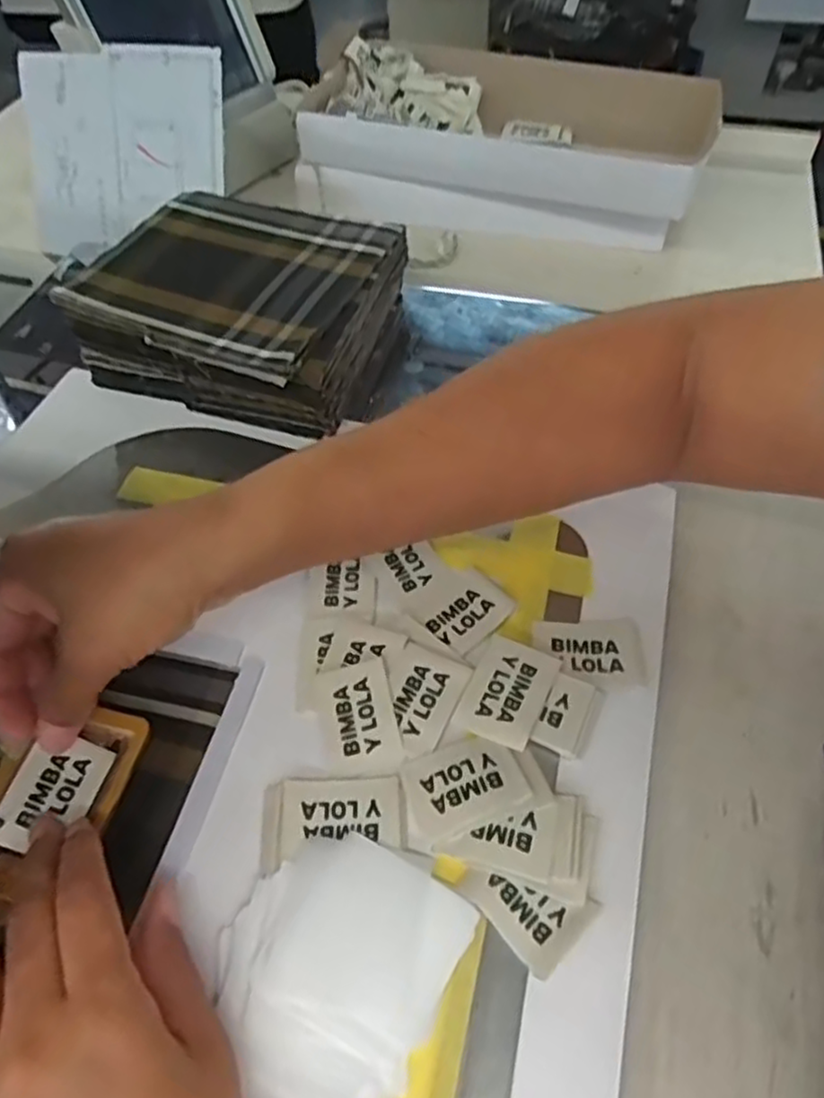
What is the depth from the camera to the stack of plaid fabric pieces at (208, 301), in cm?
45.2
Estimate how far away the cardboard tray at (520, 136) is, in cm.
58.1
